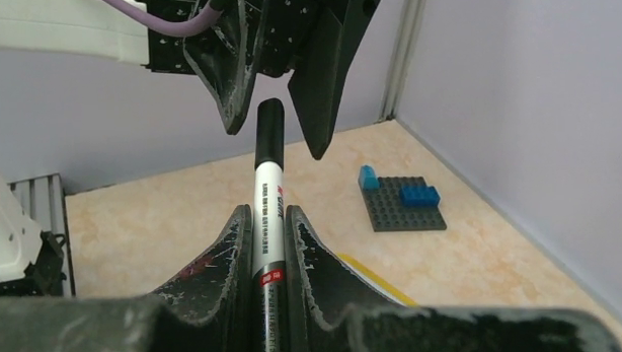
Question: How far from the camera would you say the spot at pixel (555, 185) is?
A) 0.386m B) 0.739m C) 1.416m
Answer: B)

Question: Which is the far one, the spot at pixel (317, 179) or the spot at pixel (537, 67)?
A) the spot at pixel (537, 67) B) the spot at pixel (317, 179)
Answer: B)

Question: At what distance from the camera does the spot at pixel (220, 157) appear?
A) 0.922m B) 0.510m
Answer: A)

Question: How far away from the viewer does the spot at pixel (551, 223) sit?
A) 0.531m B) 0.761m
Answer: B)

Question: Is the spot at pixel (488, 213) in excess of 0.39m from the lens?
A) Yes B) No
Answer: A)

Question: The spot at pixel (461, 129) to the spot at pixel (317, 179), how far?
A) 0.146m B) 0.309m
Answer: B)

Question: Between the spot at pixel (488, 213) and the spot at pixel (555, 185), what's the distance?
A) 0.220m B) 0.122m C) 0.396m D) 0.714m
Answer: B)

Question: Tell me how far it is between the spot at pixel (551, 223) and the spot at pixel (220, 157).
A) 1.299m B) 0.629m
Answer: B)

